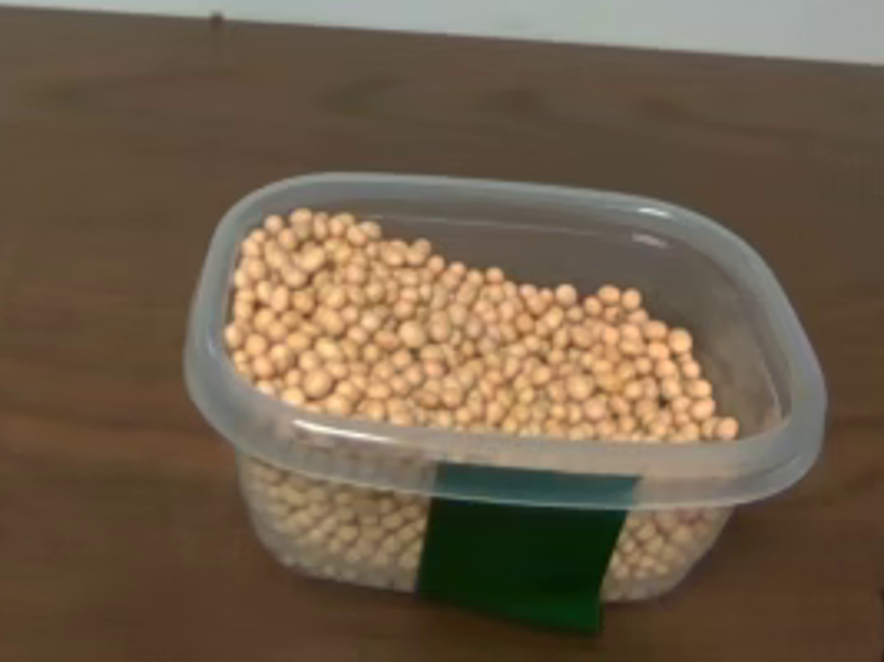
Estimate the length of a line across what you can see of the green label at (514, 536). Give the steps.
Physical size: about 4.6 cm
Endpoints: (429, 520), (610, 556)
Size in the image = sqrt((610 - 429)^2 + (556 - 520)^2) = 185 px
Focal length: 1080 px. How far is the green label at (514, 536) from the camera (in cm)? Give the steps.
Distance = focal length * physical size / size in the image = 1080 * 4.6 / 185 = 26.9 cm
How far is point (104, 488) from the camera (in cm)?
31.3
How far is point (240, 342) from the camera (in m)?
0.266
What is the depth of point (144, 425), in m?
0.336
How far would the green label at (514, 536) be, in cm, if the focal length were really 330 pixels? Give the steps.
Distance = focal length * physical size / size in the image = 330 * 4.6 / 185 = 8.2 cm
